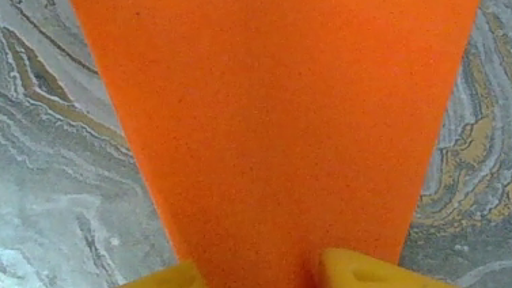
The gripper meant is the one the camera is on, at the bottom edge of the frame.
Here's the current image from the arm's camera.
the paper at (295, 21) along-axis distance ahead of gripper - 2.3cm
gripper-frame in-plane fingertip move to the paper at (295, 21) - right: 0.4cm / up: 3.9cm
